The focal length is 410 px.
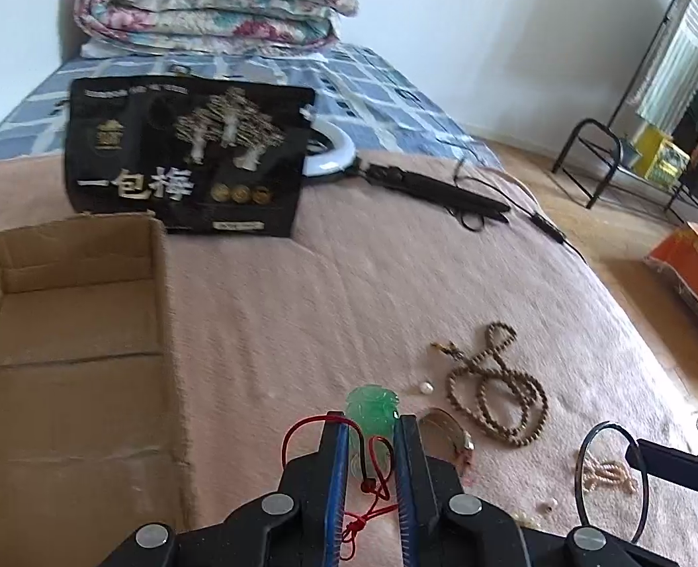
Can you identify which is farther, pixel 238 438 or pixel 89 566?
pixel 238 438

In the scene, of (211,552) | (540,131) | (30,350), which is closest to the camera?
(211,552)

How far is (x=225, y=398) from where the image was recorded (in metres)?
0.267

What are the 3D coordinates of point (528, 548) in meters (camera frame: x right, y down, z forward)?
(0.036, 0.052, 0.063)

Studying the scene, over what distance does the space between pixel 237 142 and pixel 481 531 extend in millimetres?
358

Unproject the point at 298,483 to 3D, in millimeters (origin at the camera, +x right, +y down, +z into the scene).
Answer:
(-12, 45, 85)

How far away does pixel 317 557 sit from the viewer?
6.4 centimetres

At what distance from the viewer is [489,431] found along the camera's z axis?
0.293 metres

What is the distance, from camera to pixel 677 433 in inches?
13.70

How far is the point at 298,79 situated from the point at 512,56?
4.280ft

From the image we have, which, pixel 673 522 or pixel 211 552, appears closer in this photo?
pixel 211 552

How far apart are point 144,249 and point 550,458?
0.382 metres

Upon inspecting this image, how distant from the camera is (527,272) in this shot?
1.596 feet

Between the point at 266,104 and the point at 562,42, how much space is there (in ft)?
6.489

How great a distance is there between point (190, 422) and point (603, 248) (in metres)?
1.672

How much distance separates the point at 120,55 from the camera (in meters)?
0.811

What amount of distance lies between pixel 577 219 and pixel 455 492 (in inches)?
70.77

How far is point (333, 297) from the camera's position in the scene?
0.366 m

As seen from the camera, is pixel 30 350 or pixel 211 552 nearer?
pixel 211 552

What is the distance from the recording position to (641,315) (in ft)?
3.827

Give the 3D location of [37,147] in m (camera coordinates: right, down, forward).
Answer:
(-0.471, -0.219, 0.459)

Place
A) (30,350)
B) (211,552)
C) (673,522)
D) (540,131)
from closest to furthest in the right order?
(211,552), (30,350), (673,522), (540,131)

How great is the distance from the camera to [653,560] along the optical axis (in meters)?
0.047
